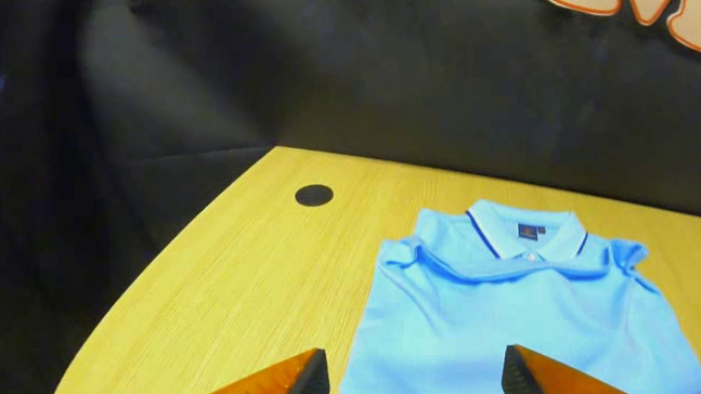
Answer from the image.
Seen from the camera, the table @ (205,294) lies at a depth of 32 cm.
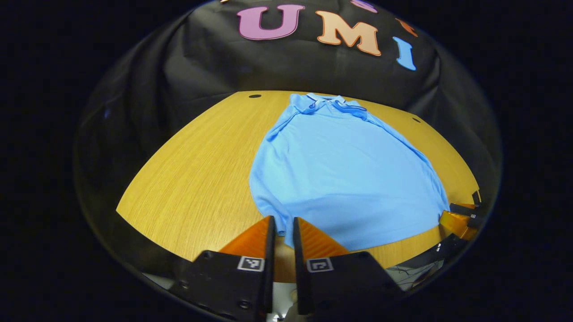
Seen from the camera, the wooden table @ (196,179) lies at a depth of 19 cm.
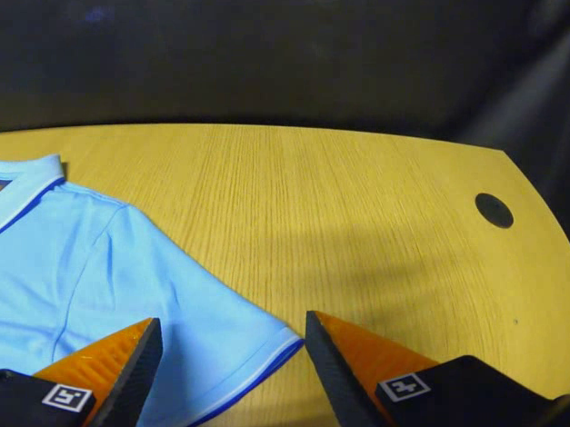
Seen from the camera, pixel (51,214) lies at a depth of 18 cm.
